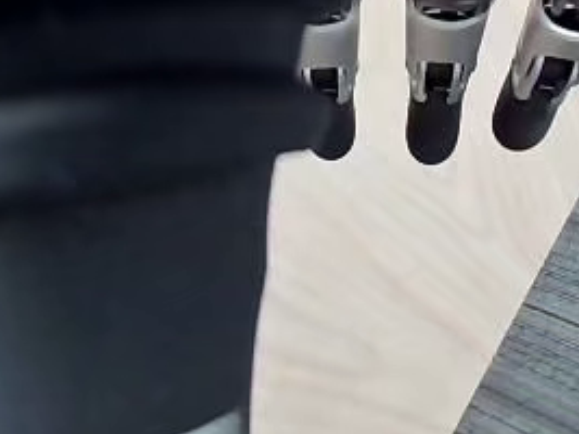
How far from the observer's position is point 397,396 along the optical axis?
0.511 m

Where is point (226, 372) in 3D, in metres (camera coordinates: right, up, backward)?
(-0.006, -0.016, -0.066)

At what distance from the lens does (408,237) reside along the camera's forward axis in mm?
437

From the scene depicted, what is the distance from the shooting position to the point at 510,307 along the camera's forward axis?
63.4cm

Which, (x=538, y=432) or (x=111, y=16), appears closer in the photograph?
(x=111, y=16)

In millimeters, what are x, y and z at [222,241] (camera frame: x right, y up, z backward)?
(-6, -2, -62)

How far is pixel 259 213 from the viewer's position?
6.6 cm

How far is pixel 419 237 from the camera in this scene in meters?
0.451

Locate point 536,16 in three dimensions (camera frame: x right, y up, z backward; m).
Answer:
(0.052, 0.042, -0.140)

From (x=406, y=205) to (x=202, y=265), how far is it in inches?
14.58

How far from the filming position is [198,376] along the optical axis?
0.063 m

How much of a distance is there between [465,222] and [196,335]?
0.454m

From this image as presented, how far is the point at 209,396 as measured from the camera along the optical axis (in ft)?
0.210

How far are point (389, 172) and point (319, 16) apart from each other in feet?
1.089

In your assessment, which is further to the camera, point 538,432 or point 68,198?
point 538,432

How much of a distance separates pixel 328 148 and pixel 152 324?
0.383 feet

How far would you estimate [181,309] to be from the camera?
6.1 cm

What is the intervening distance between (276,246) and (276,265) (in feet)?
0.036

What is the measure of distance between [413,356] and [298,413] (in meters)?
0.135

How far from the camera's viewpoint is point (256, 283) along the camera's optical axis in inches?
2.72
